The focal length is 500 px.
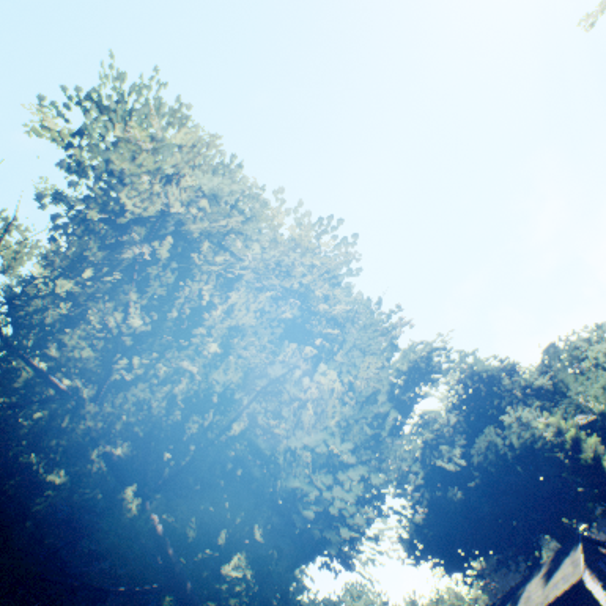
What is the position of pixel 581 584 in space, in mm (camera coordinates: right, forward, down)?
(18996, 33849, 18966)

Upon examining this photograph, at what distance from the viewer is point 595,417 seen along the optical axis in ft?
175

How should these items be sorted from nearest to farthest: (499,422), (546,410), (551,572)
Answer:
(551,572) → (499,422) → (546,410)

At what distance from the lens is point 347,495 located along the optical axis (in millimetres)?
18081

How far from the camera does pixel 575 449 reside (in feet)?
144

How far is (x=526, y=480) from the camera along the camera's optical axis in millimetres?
48756

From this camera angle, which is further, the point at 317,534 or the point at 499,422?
the point at 499,422

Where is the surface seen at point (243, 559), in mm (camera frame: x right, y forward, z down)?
(-1597, 14664, 7135)

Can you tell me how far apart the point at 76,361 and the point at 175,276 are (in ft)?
35.5

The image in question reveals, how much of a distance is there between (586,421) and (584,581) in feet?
79.2

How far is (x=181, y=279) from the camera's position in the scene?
22.3 m

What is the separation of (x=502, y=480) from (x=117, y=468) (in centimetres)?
4666

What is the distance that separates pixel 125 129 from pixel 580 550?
1584 inches

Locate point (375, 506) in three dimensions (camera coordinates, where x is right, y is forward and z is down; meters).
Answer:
(3.55, 24.24, 9.55)

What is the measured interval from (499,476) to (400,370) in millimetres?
17800

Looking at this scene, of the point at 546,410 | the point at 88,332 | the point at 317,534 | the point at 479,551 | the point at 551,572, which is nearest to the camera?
the point at 88,332

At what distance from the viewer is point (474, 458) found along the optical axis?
1993 inches

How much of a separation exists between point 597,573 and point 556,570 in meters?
2.95

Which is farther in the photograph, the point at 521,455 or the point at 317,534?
the point at 521,455

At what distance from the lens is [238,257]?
2191 cm

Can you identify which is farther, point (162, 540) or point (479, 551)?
point (479, 551)

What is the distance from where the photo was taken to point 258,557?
2060 centimetres

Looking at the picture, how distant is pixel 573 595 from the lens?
3405 centimetres
